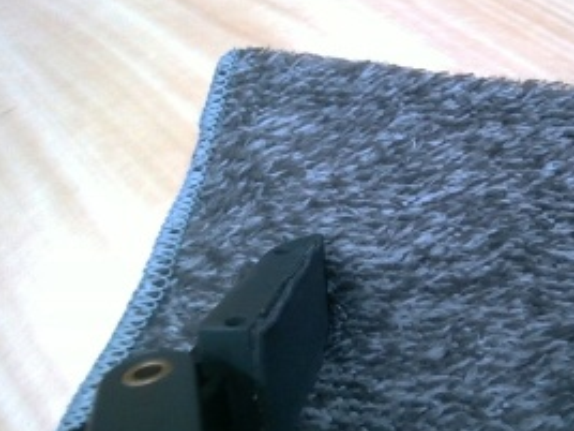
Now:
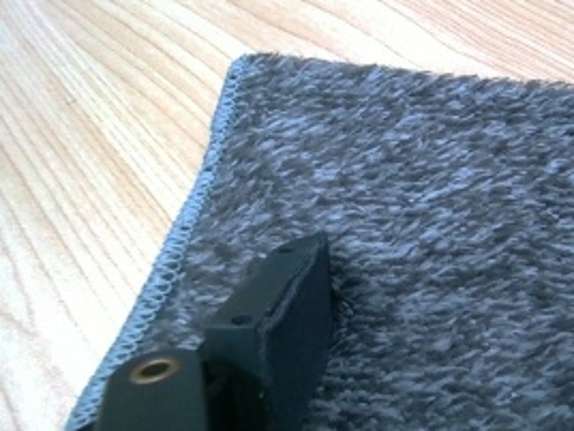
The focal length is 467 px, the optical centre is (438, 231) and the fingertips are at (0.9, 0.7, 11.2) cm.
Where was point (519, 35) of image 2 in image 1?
[481, 35]
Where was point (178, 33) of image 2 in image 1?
[125, 34]
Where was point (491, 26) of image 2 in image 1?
[453, 26]
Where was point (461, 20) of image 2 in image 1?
[422, 19]
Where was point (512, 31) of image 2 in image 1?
[474, 31]
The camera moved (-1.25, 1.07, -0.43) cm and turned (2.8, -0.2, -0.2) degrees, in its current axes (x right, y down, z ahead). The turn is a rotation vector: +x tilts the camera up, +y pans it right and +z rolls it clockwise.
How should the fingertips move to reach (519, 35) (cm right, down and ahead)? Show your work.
Match in image 1: (481, 35)
Lens distortion: small
Without the rotation = (481, 35) rotated by (-2.8, 0.2, 0.2) degrees = (482, 61)
Parallax in x = 482 − 519 = -37 px
Pixels from centre = 482 − 438 = 44 px
Depth = (focal length × move right − pixels from centre × move ahead) ÷ parallax = (467 × (-1.25) − 44 × (-0.43)) ÷ (-37) = (-583.75 − (-18.92)) ÷ (-37) = -564.83 ÷ (-37) = 15.3 cm
Right of the camera = (x − centre x) × depth ÷ focal length = (519 − 438) × 15.3 ÷ 467 = 2.7 cm
Down from the camera = (y − centre y) × depth ÷ focal length = (35 − 231) × 15.3 ÷ 467 = -6.4 cm
From the fingertips = (right, down, depth) − fingertips = (2.7, -6.4, 15.3) − (0.9, 0.7, 11.2) = (1.8, -7.1, 4.1) cm
Would the fingertips close on that exact spot? no
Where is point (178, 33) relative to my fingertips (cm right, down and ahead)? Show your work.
Match in image 1: (125, 34)
Lens distortion: small
Without the rotation = (125, 34) rotated by (-2.8, 0.2, 0.2) degrees = (134, 60)
Parallax in x = 134 − 178 = -44 px
Pixels from centre = 134 − 438 = -304 px
Depth = (focal length × move right − pixels from centre × move ahead) ÷ parallax = (467 × (-1.25) − (-304) × (-0.43)) ÷ (-44) = (-583.75 − 130.72) ÷ (-44) = -714.47 ÷ (-44) = 16.2 cm
Right of the camera = (x − centre x) × depth ÷ focal length = (178 − 438) × 16.2 ÷ 467 = -9.0 cm
Down from the camera = (y − centre y) × depth ÷ focal length = (33 − 231) × 16.2 ÷ 467 = -6.9 cm
From the fingertips = (right, down, depth) − fingertips = (-9.0, -6.9, 16.2) − (0.9, 0.7, 11.2) = (-9.9, -7.6, 5.0) cm
Would the fingertips close on that exact spot? no
